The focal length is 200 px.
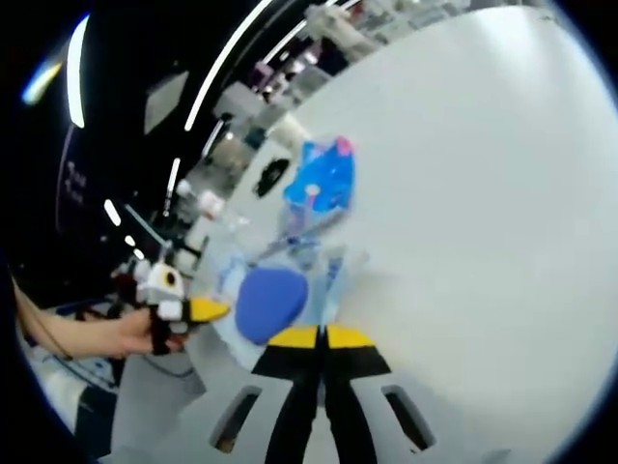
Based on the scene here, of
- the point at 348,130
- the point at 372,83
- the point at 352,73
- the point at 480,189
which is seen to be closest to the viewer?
the point at 480,189

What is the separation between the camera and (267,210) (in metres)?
0.369

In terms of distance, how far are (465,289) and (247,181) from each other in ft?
2.504

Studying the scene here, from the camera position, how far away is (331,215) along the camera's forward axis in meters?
0.190

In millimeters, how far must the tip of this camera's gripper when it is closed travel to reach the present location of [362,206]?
103

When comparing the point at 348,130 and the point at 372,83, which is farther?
the point at 372,83

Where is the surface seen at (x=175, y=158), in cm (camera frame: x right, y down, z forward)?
(-381.8, -202.5, 417.0)

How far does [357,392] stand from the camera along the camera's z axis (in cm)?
5.0

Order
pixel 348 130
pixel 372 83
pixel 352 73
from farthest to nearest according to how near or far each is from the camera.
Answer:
pixel 352 73
pixel 372 83
pixel 348 130

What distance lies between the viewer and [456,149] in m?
0.132

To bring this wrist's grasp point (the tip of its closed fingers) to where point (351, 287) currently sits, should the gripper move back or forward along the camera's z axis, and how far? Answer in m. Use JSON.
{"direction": "forward", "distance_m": 0.019}

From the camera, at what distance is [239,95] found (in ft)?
13.459

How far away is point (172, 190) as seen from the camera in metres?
4.374

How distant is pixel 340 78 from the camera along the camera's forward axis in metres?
0.666

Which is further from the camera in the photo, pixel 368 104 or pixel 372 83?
pixel 372 83

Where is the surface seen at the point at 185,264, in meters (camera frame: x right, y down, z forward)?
(-1.364, 0.304, 1.761)

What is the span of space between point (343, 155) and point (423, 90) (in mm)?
159

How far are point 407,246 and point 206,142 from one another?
5774 millimetres

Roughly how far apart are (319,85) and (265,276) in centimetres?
255.0

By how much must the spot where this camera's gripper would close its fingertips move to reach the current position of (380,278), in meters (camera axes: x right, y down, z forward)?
(0.030, -0.025, 0.005)

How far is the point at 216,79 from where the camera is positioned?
3665 millimetres

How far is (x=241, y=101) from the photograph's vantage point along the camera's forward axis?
4.203m

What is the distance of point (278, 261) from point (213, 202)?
11.28 inches

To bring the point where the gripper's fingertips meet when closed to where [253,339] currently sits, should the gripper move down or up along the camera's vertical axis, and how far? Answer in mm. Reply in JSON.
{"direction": "down", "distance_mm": 43}

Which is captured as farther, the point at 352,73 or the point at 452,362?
the point at 352,73

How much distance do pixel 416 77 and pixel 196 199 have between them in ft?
1.636

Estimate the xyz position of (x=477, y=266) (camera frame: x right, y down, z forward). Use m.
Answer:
(0.087, 0.018, 0.088)
